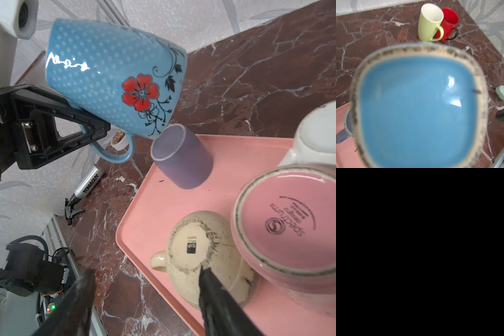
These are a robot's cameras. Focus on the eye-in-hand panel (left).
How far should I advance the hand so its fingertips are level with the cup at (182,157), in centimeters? 21.4 cm.
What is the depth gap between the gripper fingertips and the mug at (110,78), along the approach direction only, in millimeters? 97 mm.
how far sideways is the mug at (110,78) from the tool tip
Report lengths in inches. Left by 1.0 in.
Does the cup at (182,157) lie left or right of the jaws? Right.
